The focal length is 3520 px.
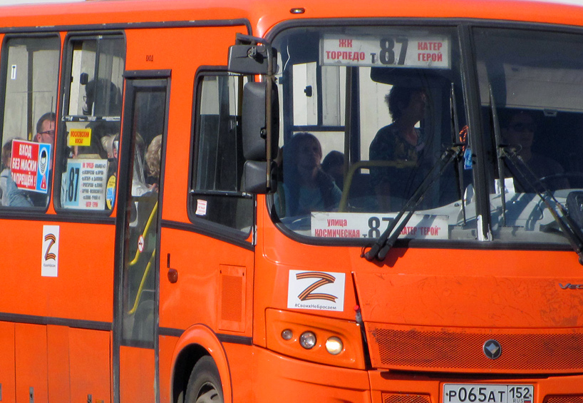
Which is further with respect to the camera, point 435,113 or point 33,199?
point 33,199

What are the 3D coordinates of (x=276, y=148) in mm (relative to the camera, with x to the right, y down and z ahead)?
(-71, -256, 17124)

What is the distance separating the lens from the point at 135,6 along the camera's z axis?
2051 centimetres

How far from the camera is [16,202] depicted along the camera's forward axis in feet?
72.3

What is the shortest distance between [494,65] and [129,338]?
320 cm

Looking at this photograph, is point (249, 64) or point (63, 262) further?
point (63, 262)

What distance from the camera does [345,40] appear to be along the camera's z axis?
17622 mm

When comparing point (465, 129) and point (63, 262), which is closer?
point (465, 129)

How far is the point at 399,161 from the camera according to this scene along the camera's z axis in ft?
56.6

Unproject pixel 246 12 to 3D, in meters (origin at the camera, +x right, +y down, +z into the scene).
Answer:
(-0.23, -0.97, 18.03)

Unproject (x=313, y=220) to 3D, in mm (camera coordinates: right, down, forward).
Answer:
(109, 93, 17032)

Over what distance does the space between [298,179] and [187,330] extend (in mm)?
1770

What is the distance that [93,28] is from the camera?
21104mm

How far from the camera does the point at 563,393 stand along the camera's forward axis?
669 inches

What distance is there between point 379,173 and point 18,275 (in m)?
5.02

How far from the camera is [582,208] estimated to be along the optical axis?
1752 centimetres

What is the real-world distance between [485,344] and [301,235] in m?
1.02

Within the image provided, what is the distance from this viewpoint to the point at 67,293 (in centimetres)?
2089

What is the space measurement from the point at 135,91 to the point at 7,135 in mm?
2511

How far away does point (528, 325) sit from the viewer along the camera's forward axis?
16926 mm

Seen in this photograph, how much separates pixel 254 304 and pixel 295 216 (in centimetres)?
49
